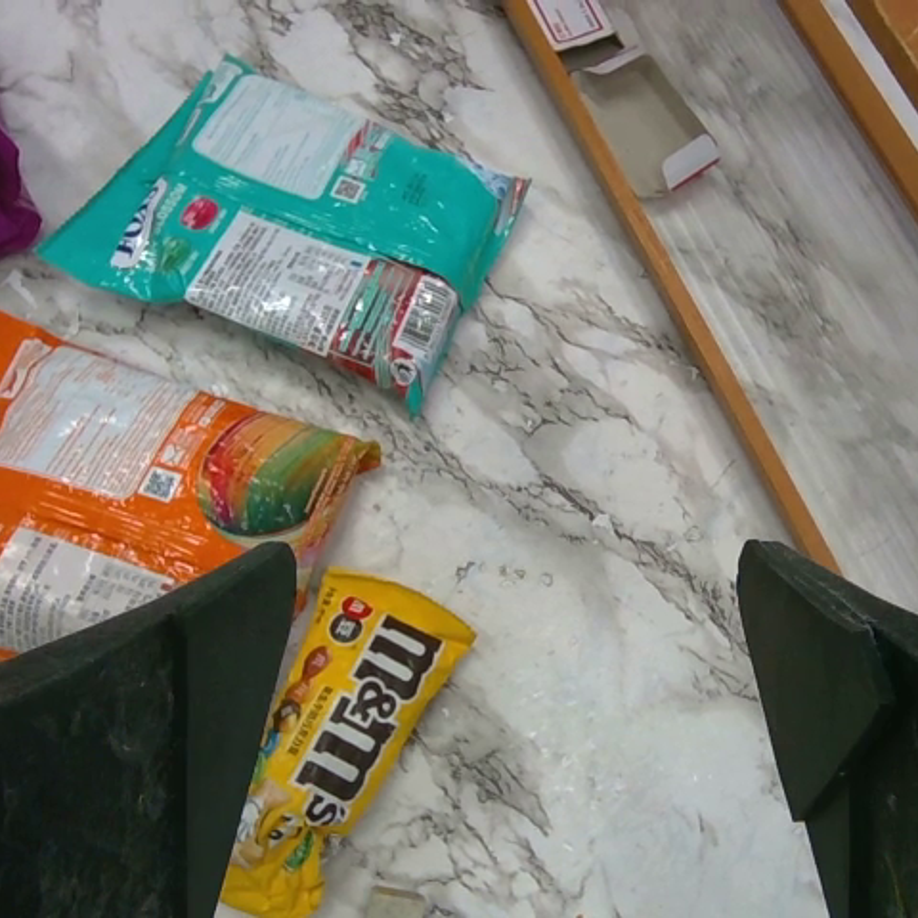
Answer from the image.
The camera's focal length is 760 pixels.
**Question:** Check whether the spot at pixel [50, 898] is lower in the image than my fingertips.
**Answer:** yes

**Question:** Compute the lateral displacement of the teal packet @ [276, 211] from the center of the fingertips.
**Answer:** left by 108mm

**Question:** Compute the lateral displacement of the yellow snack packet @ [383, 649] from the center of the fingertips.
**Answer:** left by 56mm

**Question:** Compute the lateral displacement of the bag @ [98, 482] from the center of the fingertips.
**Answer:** left by 156mm

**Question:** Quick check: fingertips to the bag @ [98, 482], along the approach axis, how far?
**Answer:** 89mm

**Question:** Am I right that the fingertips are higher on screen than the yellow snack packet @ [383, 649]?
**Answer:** yes

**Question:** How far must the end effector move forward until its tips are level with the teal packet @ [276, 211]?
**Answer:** 209mm

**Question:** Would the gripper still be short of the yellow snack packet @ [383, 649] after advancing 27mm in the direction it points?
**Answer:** yes

